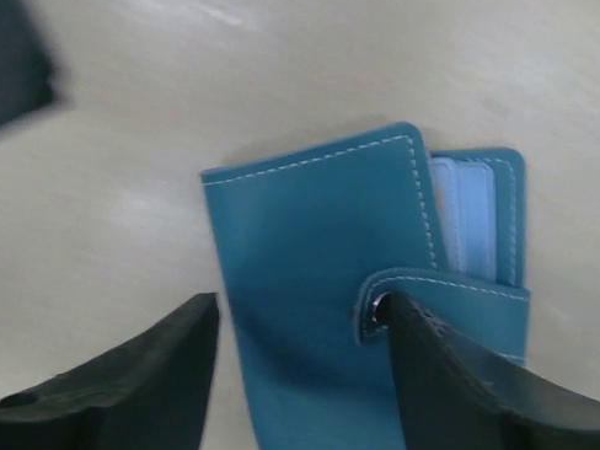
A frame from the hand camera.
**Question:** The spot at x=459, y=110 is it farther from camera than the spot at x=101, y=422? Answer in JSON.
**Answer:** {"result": true}

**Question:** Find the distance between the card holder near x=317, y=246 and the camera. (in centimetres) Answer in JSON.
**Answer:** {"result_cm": 13.9}

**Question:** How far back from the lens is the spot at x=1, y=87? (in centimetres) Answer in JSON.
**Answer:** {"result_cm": 14.9}

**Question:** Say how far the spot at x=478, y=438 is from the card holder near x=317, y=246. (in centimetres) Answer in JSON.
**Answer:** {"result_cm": 7.4}

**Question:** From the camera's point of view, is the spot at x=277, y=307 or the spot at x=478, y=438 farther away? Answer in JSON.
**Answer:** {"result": "spot at x=277, y=307"}

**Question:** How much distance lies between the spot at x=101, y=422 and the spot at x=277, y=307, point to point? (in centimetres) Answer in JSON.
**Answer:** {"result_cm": 8.2}

